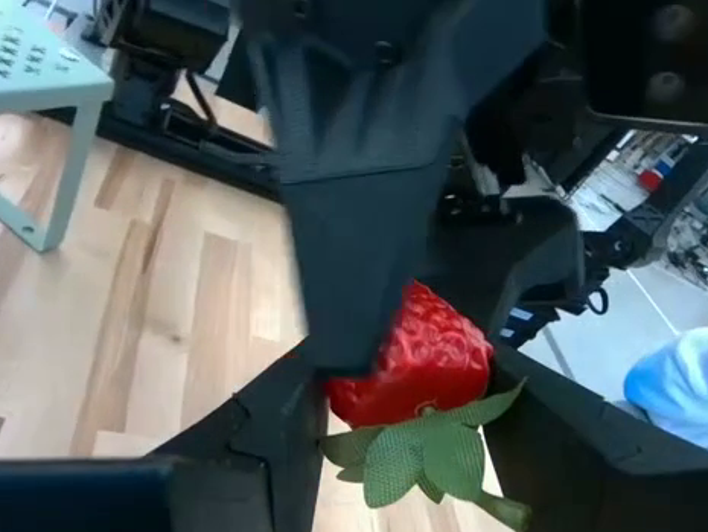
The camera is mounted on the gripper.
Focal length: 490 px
(1) The surface at <443, 276> vs the surface at <320, 301>: is the first one nearer the camera? Return a boolean.
Solution: False
(2) From where this photo was taken, how far away is the held strawberry at <408, 358>? [centimetres] Leave out the unit.
Solution: 8.3
(3) Could you estimate how far the surface at <539, 261> is from the camera? [centimetres] Leave out the unit.
Solution: 14.6
(4) What distance separates the surface at <224, 432> from the camera? [centimetres] Leave out the unit.
Solution: 6.4
